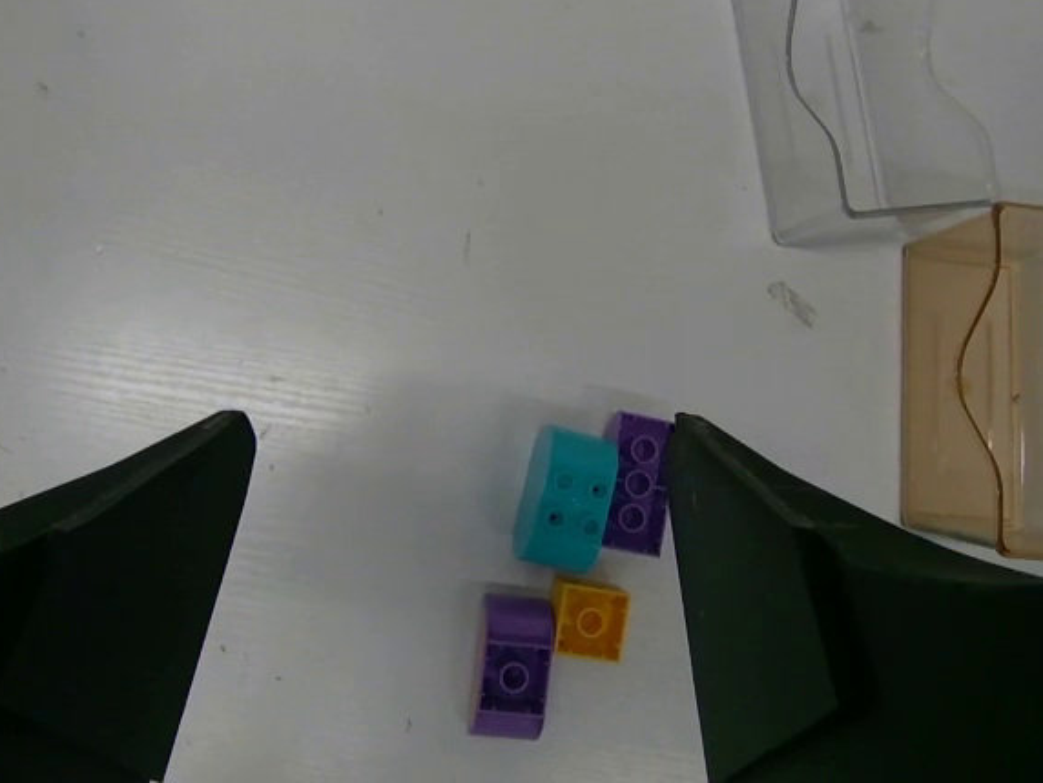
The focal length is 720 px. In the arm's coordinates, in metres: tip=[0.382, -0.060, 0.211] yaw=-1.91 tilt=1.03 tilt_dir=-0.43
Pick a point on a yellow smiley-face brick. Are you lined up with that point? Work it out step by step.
Yellow smiley-face brick: pixel (589, 610)
Going straight down, the gripper lands at: (397, 445)
Offset right in the image ≈ 0.088 m
Offset up in the image ≈ -0.075 m
Image right, in the arm's axes = (cos(yaw), sin(yaw)) = (cos(-1.91), sin(-1.91)) = (-0.333, -0.943)
Image up, in the arm's axes = (-sin(yaw), cos(yaw)) = (0.943, -0.333)
Move = offset right * image right + offset up * image up = 0.088 * (-0.333, -0.943) + (-0.075) * (0.943, -0.333) = (-0.100, -0.058) m
Target = tip + move = (0.382, -0.060) + (-0.100, -0.058) = (0.282, -0.118) m
Length of the move = sqrt((-0.100)^2 + (-0.058)^2) = 0.116 m
Lined up (within 0.02 m)? 0.116 >= 0.02, so no
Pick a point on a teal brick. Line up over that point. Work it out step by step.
Teal brick: pixel (562, 517)
Going straight down, the gripper lands at: (397, 445)
Offset right in the image ≈ 0.069 m
Offset up in the image ≈ -0.031 m
Image right, in the arm's axes = (cos(yaw), sin(yaw)) = (cos(-1.91), sin(-1.91)) = (-0.333, -0.943)
Image up, in the arm's axes = (-sin(yaw), cos(yaw)) = (0.943, -0.333)
Move = offset right * image right + offset up * image up = 0.069 * (-0.333, -0.943) + (-0.031) * (0.943, -0.333) = (-0.052, -0.055) m
Target = tip + move = (0.382, -0.060) + (-0.052, -0.055) = (0.330, -0.115) m
Length of the move = sqrt((-0.052)^2 + (-0.055)^2) = 0.076 m
Lined up already (within 0.02 m)? 0.076 >= 0.02, so no
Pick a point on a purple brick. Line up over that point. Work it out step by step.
Purple brick: pixel (520, 623)
Going straight down, the gripper lands at: (397, 445)
Offset right in the image ≈ 0.056 m
Offset up in the image ≈ -0.080 m
Image right, in the arm's axes = (cos(yaw), sin(yaw)) = (cos(-1.91), sin(-1.91)) = (-0.333, -0.943)
Image up, in the arm's axes = (-sin(yaw), cos(yaw)) = (0.943, -0.333)
Move = offset right * image right + offset up * image up = 0.056 * (-0.333, -0.943) + (-0.080) * (0.943, -0.333) = (-0.094, -0.026) m
Target = tip + move = (0.382, -0.060) + (-0.094, -0.026) = (0.288, -0.086) m
Length of the move = sqrt((-0.094)^2 + (-0.026)^2) = 0.098 m
Lined up already (within 0.02 m)? 0.098 >= 0.02, so no
